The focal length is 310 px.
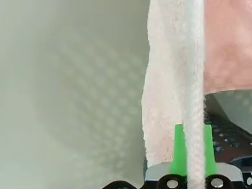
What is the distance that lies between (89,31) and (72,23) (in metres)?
0.029

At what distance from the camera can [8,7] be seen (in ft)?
1.451

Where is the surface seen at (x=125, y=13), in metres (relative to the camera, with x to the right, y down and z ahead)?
(-0.003, -0.123, 0.457)

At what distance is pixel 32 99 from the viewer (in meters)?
0.488

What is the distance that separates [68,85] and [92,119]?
0.224ft

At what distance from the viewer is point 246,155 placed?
0.308 meters

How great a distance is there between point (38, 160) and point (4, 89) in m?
0.135

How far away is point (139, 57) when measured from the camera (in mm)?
479

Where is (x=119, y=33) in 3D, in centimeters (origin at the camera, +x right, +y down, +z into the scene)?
(-1.1, -9.3, 46.6)

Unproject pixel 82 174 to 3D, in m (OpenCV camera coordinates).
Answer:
(-0.079, 0.142, 0.535)

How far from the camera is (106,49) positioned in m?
0.472

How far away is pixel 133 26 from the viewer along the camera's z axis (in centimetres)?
46.4

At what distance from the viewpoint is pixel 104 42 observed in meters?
0.469

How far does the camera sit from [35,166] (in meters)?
0.525

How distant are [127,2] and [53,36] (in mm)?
125

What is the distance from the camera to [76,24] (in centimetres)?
45.8

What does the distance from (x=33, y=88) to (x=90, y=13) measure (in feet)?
0.493

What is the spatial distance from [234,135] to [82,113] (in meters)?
0.243
